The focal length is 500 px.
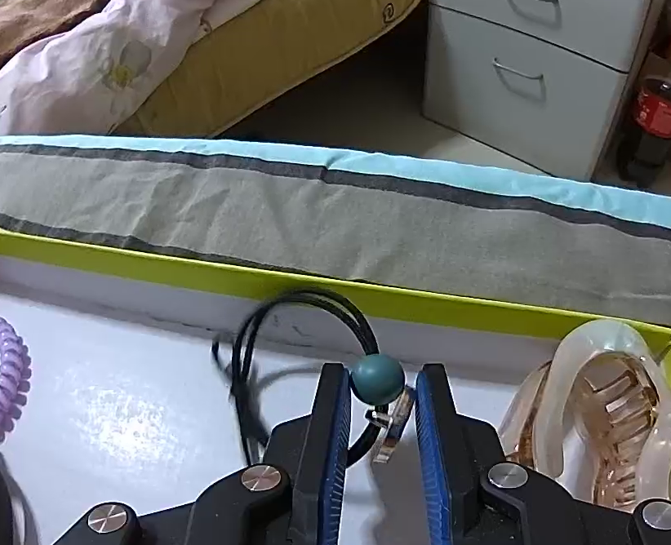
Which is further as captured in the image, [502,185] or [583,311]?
[502,185]

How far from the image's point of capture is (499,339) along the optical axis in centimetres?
13.5

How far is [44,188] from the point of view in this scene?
21.8 centimetres

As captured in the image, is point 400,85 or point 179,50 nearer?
point 179,50

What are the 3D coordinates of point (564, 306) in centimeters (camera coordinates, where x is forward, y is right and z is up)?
(16.2, 7.9, -1.2)

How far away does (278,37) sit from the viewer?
66.4 cm

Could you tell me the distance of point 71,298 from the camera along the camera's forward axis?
0.172m

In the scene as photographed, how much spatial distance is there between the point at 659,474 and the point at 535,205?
0.405 feet

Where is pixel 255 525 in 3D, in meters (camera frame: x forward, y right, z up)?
(0.074, -0.014, -0.041)

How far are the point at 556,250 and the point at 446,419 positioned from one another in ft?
0.358

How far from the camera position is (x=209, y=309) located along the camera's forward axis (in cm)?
15.6

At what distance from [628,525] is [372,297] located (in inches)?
3.44

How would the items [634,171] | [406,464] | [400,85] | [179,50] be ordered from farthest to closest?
[400,85] → [634,171] → [179,50] → [406,464]

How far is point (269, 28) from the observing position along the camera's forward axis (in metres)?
0.647

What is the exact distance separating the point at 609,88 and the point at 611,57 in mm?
59

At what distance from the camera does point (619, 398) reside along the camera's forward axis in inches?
4.20

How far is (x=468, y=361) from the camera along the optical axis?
0.473 feet

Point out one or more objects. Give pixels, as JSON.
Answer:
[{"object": "cord", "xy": [245, 342]}]
